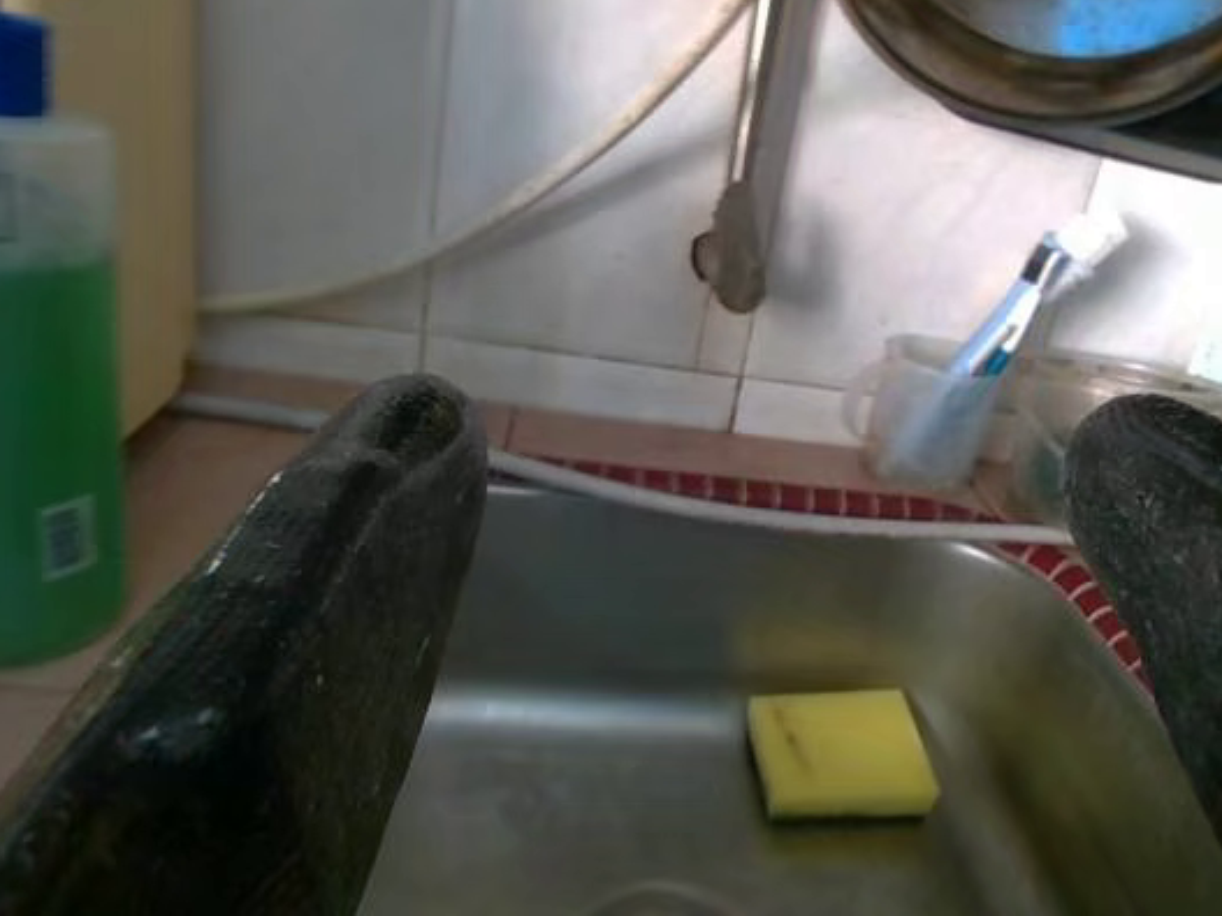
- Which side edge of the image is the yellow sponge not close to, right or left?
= left
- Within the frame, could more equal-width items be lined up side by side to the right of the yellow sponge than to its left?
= no
